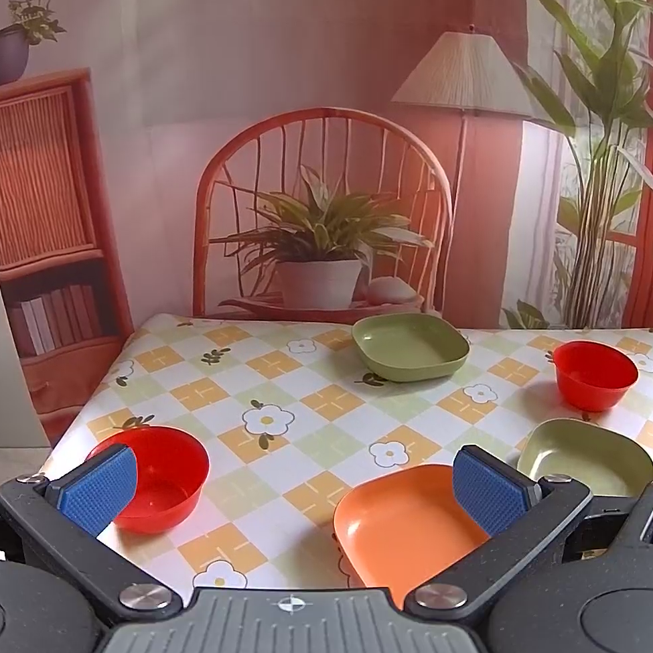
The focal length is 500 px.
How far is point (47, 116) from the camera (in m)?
0.625
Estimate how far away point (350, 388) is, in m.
0.613
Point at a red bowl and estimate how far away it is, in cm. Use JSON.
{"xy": [578, 362], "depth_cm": 58.9}
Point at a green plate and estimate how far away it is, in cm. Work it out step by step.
Location: (404, 347)
Opposite edges: (361, 353), (466, 339)
Apparent size = √((466 − 361)² + (353 − 339)²) = 106 px
Physical size ≈ 14.6 cm
Depth = focal length × physical size ÷ apparent size = 500 × 14.6 ÷ 106 = 68.9 cm
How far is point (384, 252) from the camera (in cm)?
81.7
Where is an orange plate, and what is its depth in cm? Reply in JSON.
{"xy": [404, 528], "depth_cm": 40.9}
